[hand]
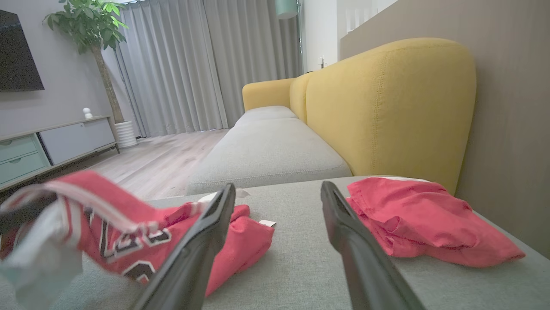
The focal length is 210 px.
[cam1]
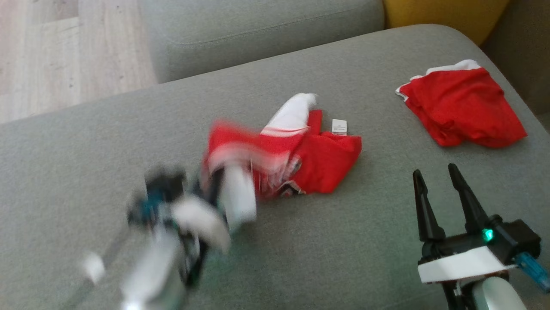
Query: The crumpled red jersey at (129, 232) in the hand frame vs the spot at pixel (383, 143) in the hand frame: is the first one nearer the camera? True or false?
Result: True.
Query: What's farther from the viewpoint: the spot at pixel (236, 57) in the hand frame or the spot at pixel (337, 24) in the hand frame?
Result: The spot at pixel (236, 57) in the hand frame.
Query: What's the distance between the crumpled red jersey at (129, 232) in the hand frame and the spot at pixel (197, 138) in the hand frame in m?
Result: Approx. 3.1m.
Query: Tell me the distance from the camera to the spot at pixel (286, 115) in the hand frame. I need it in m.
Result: Approx. 1.8m.
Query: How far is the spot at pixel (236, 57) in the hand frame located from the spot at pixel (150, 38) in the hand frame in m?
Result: Approx. 1.4m.
